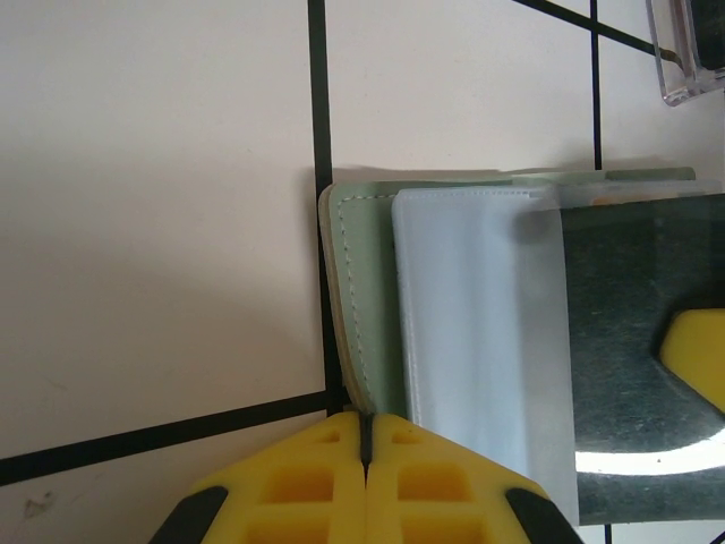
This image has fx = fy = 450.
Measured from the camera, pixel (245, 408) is 8.4 centimeters away.
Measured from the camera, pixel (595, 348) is 11.2 centimeters away.
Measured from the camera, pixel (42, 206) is 6.8 centimeters away.
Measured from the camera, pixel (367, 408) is 9.1 centimeters away.
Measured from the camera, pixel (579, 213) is 11.0 centimeters away.
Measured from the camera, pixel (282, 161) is 8.8 centimeters away.
